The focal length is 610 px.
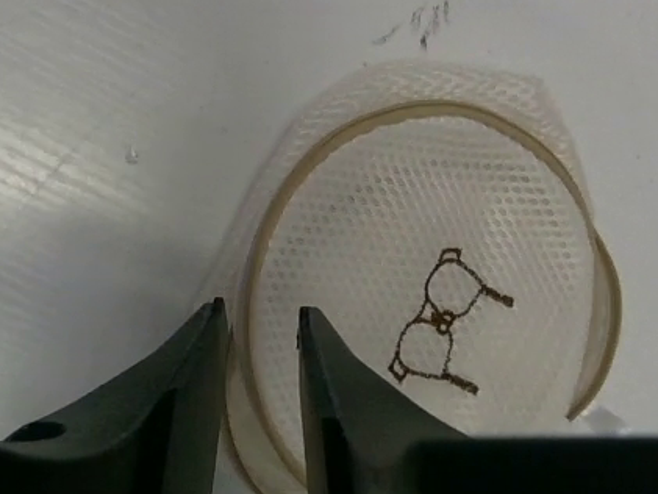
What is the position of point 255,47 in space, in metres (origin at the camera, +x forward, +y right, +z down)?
(0.238, -0.029, -0.078)

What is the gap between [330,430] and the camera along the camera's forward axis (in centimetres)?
8.0

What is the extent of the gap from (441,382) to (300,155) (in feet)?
0.367

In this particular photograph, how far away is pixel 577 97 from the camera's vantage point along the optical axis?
308 mm

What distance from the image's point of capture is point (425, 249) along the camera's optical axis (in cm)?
26.0

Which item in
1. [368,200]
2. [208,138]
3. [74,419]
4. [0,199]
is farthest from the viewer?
[368,200]

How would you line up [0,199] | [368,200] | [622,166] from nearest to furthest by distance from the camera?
[0,199]
[368,200]
[622,166]

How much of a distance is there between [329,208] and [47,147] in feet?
0.357

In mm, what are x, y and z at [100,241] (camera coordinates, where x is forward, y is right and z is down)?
(215, -82, -2)

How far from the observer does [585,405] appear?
30.0cm

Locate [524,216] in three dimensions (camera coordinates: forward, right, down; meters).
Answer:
(0.285, 0.089, -0.014)

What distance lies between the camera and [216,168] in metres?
0.232

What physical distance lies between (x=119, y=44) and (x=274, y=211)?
8.4 cm

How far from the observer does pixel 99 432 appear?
0.073 m

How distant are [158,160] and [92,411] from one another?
0.155 m

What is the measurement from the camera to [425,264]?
25.9cm

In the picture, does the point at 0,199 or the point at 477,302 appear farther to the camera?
the point at 477,302

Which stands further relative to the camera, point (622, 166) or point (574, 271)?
point (622, 166)

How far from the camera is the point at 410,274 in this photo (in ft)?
0.839

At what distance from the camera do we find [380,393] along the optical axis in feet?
0.304

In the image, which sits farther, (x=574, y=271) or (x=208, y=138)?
(x=574, y=271)

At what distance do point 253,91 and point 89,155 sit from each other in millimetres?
67

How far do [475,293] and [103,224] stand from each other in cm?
15.5
